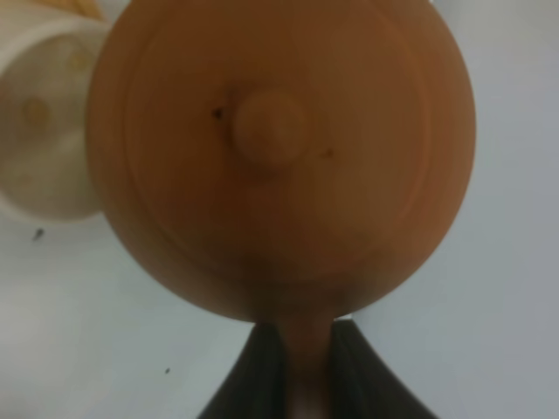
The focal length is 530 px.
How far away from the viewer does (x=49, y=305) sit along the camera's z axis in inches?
8.53

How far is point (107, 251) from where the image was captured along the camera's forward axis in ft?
0.754

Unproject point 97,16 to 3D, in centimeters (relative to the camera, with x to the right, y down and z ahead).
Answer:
(-6.3, -6.6, 18.4)

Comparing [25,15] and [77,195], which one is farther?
[77,195]

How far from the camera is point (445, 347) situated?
449mm

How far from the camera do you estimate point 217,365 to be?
32.4 centimetres

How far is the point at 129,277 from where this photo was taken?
0.245 metres

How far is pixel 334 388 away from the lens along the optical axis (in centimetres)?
10.1

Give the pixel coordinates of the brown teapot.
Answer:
(279, 193)

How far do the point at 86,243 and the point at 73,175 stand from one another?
0.158ft

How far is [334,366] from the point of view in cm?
9.9

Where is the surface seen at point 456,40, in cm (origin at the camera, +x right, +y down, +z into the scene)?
(13.0, -12.6, 40.1)

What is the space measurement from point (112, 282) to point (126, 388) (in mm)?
68

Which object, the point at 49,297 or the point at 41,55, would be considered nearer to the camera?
the point at 41,55

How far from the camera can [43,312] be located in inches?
8.49

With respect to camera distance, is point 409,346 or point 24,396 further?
point 409,346

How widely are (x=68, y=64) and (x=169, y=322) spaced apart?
149 mm

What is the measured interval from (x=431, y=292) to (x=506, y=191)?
0.340 feet
